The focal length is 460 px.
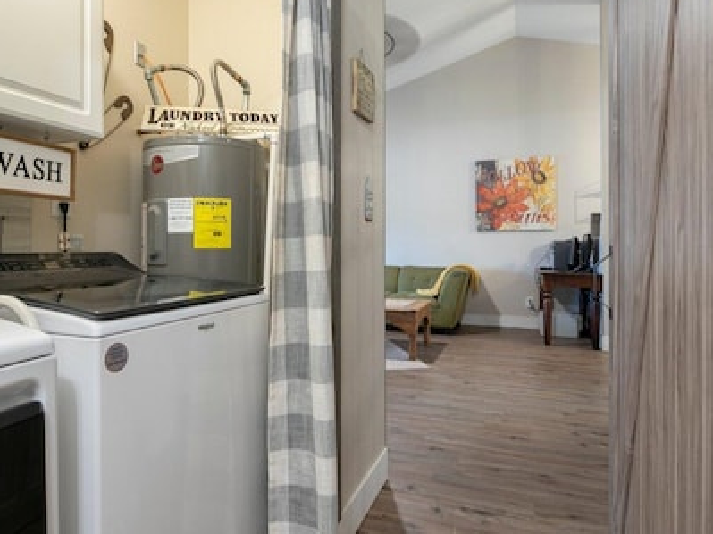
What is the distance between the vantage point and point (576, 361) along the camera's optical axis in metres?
4.33

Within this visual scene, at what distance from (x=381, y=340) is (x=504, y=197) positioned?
162 inches

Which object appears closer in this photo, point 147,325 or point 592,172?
point 147,325

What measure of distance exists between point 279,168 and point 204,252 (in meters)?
0.49

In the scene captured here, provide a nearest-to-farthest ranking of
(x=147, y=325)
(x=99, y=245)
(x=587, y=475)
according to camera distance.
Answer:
1. (x=147, y=325)
2. (x=99, y=245)
3. (x=587, y=475)

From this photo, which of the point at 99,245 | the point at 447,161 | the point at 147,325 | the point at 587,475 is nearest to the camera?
the point at 147,325

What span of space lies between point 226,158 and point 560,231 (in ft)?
16.1

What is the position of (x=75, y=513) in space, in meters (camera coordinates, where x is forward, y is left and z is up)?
(0.88, 0.56, -0.48)

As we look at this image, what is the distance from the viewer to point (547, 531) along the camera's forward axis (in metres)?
1.89

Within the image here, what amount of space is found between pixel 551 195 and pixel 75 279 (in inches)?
210

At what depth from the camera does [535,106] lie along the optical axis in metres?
5.63

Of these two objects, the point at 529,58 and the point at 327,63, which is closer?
the point at 327,63

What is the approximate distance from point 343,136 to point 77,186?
104cm

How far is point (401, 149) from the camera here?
20.4 ft

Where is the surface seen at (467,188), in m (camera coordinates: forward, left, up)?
(5.94, -1.36, 1.01)

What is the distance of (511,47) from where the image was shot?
226 inches

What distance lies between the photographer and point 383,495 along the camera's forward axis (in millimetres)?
2082

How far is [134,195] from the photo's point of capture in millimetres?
1934

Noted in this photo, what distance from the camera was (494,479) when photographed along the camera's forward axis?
7.40ft

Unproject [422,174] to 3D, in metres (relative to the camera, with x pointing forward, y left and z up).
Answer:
(6.13, -0.84, 1.24)

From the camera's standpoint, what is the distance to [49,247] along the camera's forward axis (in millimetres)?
1569

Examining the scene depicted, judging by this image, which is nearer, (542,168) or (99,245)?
(99,245)

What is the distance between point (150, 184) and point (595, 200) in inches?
203
